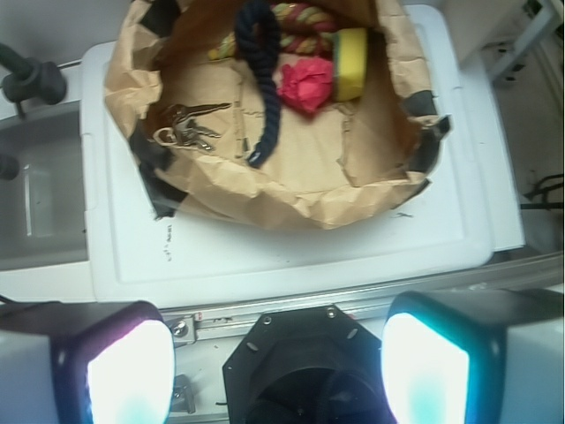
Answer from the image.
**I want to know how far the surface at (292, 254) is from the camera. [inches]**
About 11.7 in.

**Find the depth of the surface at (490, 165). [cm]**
The camera is 29.4 cm from the surface at (490, 165).

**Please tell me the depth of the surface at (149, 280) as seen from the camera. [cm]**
About 30.6 cm from the camera.

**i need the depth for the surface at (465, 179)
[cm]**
29.4 cm from the camera.

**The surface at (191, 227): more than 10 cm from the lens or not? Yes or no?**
yes

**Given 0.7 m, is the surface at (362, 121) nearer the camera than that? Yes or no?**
yes

